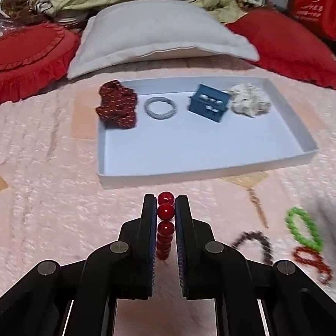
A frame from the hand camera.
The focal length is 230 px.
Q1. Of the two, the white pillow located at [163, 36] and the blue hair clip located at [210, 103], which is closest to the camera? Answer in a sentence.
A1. Between the white pillow located at [163, 36] and the blue hair clip located at [210, 103], the one more in the foreground is the blue hair clip.

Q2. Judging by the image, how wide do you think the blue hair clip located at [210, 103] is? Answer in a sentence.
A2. A grasp on the blue hair clip located at [210, 103] requires a jaw opening of about 2.5 inches.

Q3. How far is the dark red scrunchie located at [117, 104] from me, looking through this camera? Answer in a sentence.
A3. The scene depth at the dark red scrunchie located at [117, 104] is 14.0 inches.

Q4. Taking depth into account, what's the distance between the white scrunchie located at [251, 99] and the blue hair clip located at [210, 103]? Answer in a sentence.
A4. A straight line from the white scrunchie located at [251, 99] to the blue hair clip located at [210, 103] would be 3.1 inches long.

